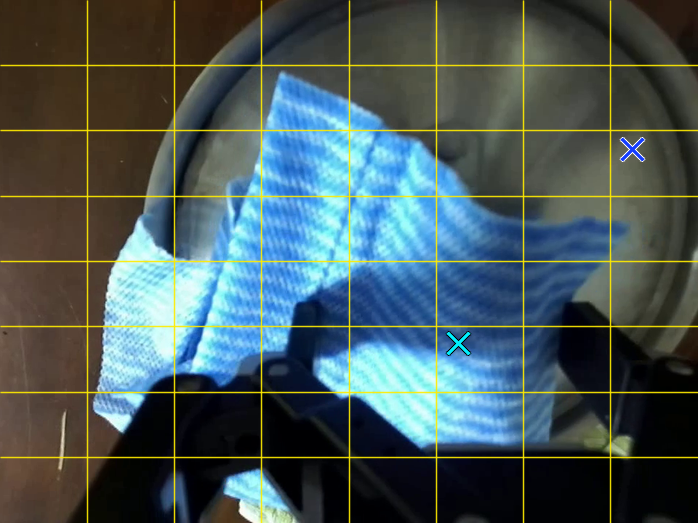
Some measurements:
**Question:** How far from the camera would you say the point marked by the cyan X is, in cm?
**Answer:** 15.9

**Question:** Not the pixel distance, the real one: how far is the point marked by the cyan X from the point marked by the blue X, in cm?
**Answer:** 8.3

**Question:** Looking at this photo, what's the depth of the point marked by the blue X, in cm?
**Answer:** 17.0

